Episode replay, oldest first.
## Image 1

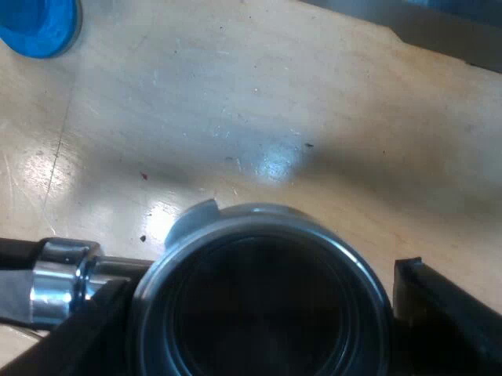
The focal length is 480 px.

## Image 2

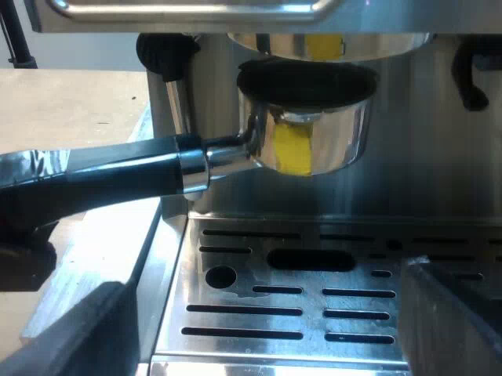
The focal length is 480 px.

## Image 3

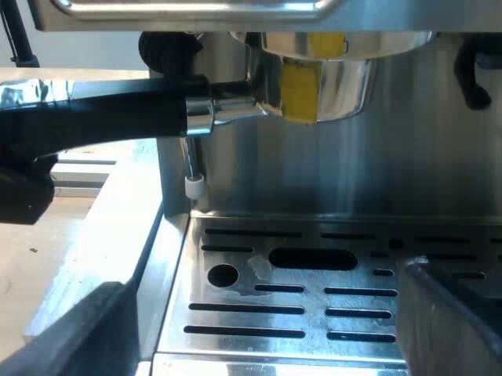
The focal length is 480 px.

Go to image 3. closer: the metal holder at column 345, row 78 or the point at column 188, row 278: The metal holder at column 345, row 78.
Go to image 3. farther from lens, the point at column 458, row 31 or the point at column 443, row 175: The point at column 443, row 175.
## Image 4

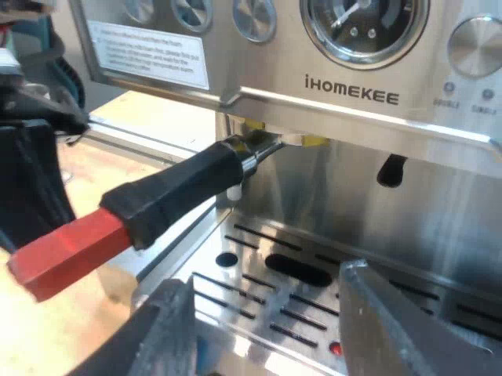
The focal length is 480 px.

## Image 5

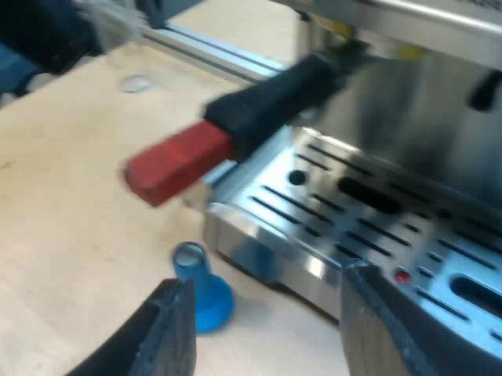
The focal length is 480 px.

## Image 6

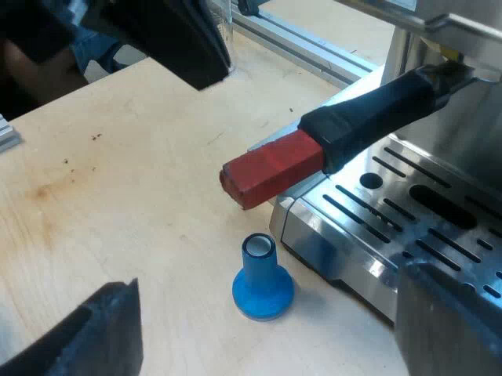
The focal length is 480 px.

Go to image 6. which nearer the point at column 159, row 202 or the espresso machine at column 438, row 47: The espresso machine at column 438, row 47.
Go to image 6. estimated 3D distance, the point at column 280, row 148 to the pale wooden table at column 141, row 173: 30.7 centimeters.
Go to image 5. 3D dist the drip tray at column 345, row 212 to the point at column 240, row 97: 17.1 centimeters.
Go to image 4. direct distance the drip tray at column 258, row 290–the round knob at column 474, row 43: 24.9 centimeters.
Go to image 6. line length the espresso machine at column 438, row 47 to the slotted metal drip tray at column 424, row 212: 16.4 centimeters.
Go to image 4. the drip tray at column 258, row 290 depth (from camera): 36.4 centimeters.
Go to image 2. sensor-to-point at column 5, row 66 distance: 78.2 centimeters.
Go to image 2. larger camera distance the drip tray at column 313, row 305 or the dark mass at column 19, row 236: The drip tray.
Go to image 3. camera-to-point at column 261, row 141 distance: 30.7 centimeters.
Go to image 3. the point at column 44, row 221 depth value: 42.2 centimeters.
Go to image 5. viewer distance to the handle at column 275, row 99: 22.7 centimeters.
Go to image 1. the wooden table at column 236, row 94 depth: 27.4 centimeters.
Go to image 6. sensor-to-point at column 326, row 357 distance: 35.8 centimeters.
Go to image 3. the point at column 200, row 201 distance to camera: 34.2 centimeters.
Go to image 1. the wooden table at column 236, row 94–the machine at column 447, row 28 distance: 11.4 centimeters.
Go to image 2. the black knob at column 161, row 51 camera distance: 25.9 centimeters.
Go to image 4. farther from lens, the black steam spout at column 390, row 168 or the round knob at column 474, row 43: The black steam spout.
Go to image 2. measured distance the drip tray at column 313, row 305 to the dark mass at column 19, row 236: 16.1 centimeters.
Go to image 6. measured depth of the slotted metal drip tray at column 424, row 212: 37.7 centimeters.
